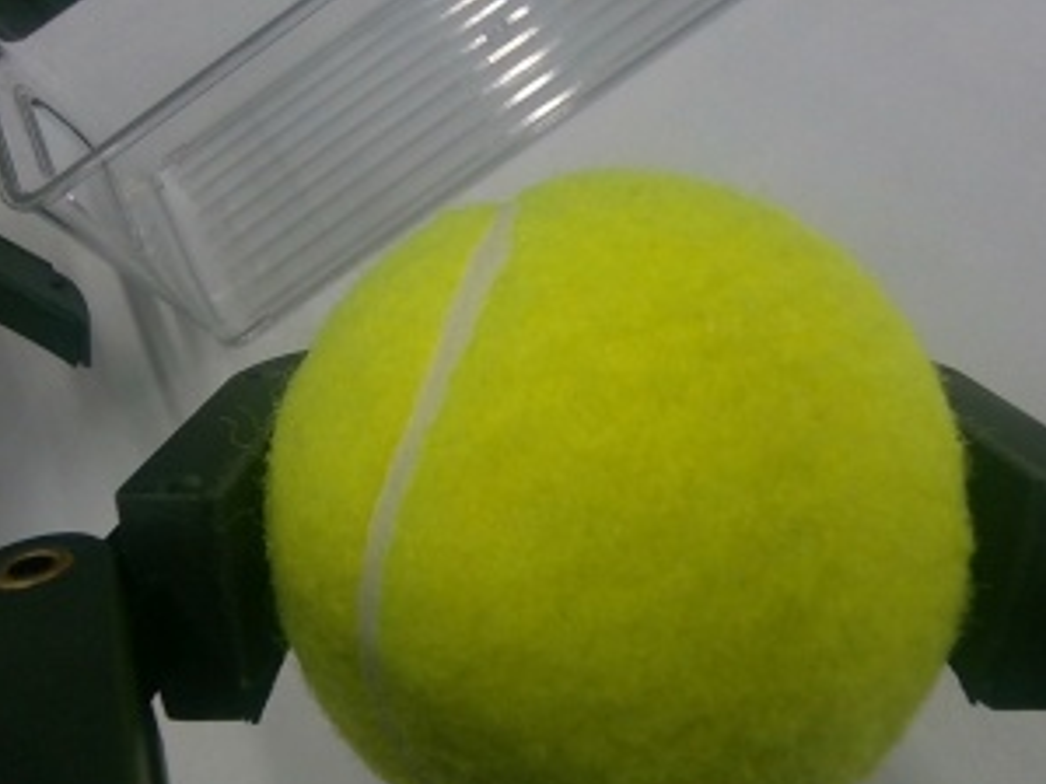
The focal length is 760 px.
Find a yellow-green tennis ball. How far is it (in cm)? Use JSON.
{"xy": [620, 512], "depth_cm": 5.7}
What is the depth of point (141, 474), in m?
0.074
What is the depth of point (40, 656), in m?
0.059
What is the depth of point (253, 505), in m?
0.078
